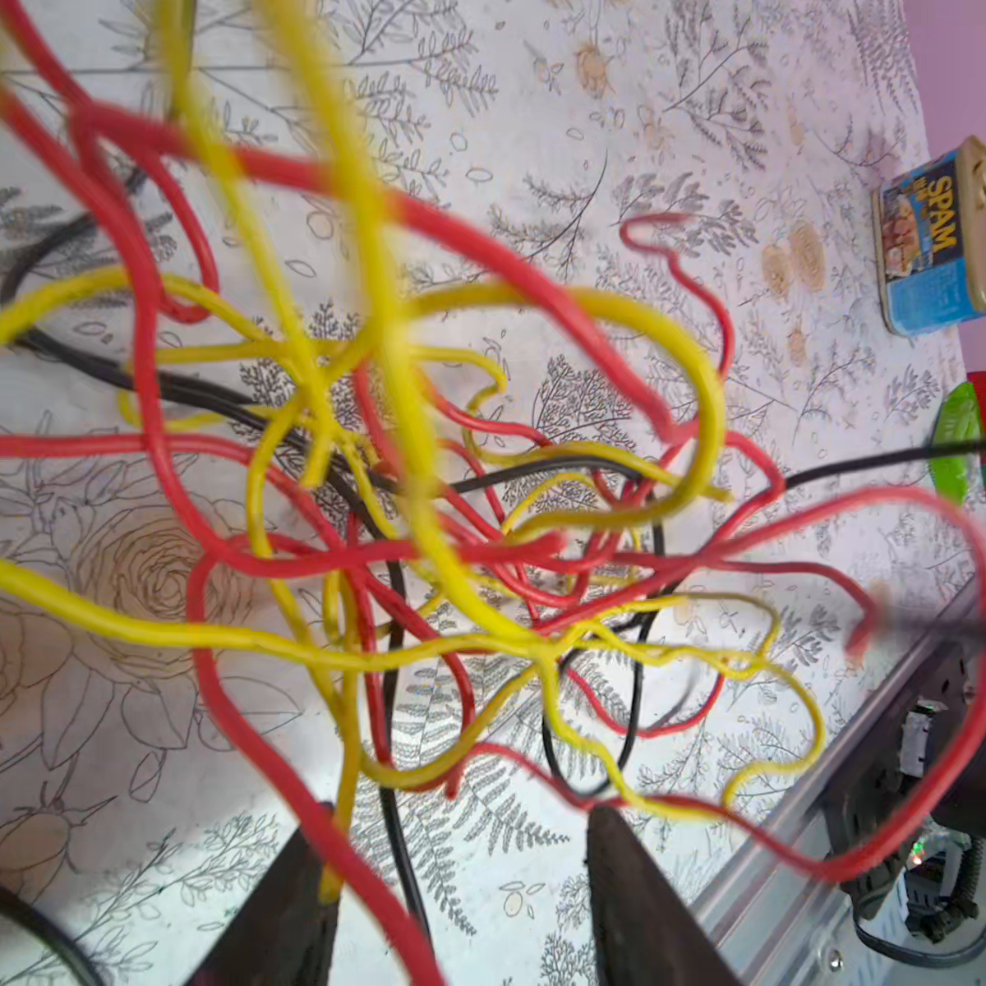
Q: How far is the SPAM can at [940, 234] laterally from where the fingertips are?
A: 29.8 cm to the right
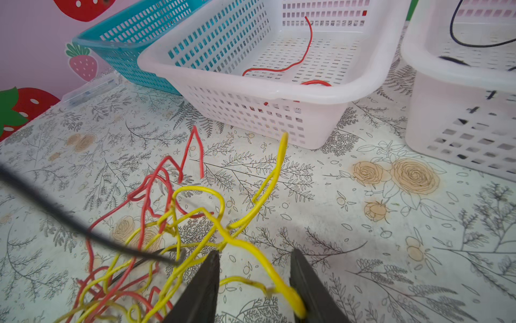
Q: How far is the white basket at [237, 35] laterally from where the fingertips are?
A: 2.8 cm to the left
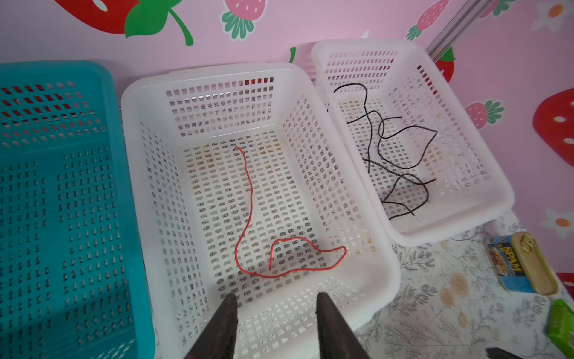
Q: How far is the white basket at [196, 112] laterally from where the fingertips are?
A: 12.7 cm to the left
